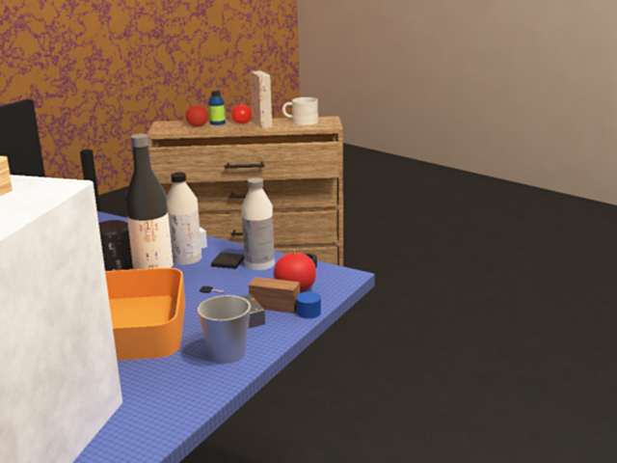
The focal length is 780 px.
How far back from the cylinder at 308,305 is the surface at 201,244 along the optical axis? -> I'd say 0.31m.
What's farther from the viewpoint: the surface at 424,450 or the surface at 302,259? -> The surface at 424,450, by depth.
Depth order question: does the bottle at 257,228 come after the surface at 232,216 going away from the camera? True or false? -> false
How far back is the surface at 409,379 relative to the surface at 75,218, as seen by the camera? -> The surface at 409,379 is 1.44m farther back.
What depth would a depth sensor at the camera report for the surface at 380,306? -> Looks like 2.89m.
